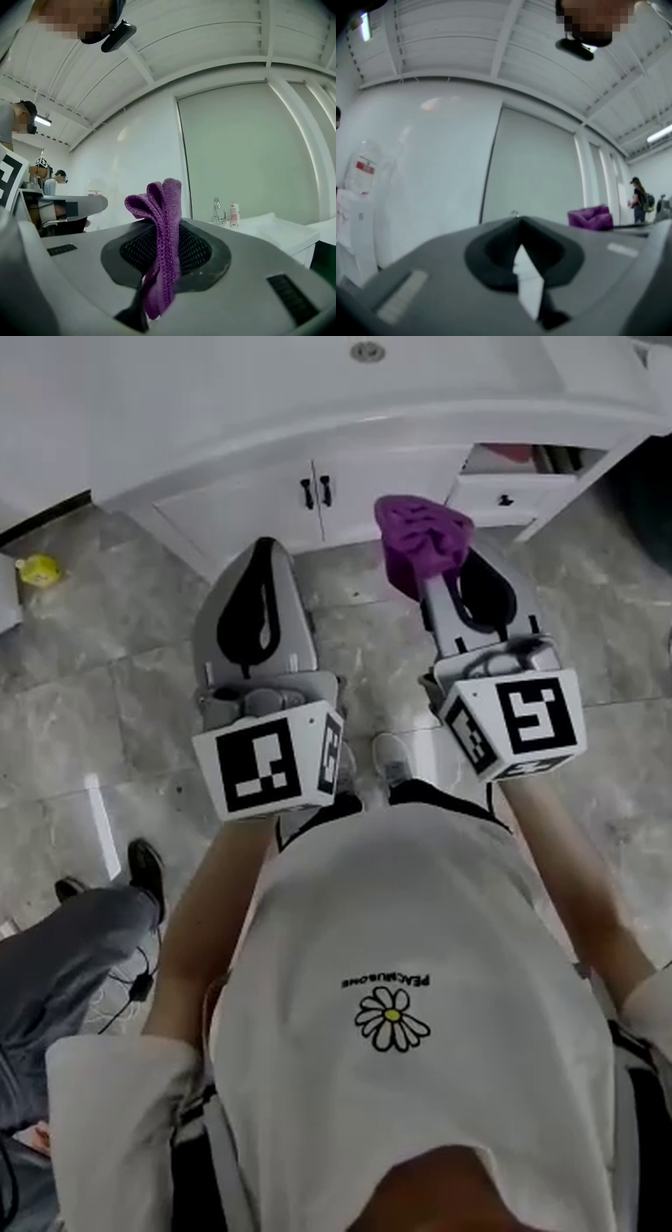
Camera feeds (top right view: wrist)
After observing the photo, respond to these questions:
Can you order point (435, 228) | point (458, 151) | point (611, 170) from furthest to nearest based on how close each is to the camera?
point (611, 170) > point (458, 151) > point (435, 228)

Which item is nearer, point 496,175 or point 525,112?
point 496,175

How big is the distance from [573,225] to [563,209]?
133.3 cm

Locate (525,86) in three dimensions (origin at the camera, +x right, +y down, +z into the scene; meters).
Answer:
(0.292, -1.254, 1.230)

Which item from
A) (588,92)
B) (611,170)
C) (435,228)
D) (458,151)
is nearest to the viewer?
(435,228)

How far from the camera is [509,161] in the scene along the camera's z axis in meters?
1.196

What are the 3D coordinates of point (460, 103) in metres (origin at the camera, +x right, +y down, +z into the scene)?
(-0.589, -0.829, 1.130)

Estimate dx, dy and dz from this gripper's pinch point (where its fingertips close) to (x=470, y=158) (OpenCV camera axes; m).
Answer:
(-0.346, -0.144, 0.840)

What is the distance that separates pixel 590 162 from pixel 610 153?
1.771 meters

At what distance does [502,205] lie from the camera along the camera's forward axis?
1.025 m

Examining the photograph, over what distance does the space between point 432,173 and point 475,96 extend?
3.784ft

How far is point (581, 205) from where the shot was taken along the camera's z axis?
122.8cm

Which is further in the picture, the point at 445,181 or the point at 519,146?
the point at 519,146

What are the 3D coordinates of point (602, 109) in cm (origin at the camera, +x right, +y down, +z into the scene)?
(177.8, -111.6, 113.6)

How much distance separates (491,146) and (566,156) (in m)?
1.268

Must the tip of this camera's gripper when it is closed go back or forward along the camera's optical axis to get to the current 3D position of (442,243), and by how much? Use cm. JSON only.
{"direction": "back", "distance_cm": 5.0}

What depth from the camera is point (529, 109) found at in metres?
1.487

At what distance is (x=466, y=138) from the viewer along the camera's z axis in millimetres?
1002

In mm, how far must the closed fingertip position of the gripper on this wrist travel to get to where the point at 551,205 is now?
1259

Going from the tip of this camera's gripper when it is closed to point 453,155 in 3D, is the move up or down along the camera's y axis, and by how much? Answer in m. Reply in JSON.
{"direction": "up", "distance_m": 0.168}

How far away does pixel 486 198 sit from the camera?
1.011 metres

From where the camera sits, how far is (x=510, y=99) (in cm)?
138.0

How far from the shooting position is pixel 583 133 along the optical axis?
1599 mm

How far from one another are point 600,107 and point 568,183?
1595 mm

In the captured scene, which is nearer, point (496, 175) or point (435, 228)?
point (435, 228)

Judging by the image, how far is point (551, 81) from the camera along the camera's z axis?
45.78 inches

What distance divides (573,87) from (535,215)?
2.072m
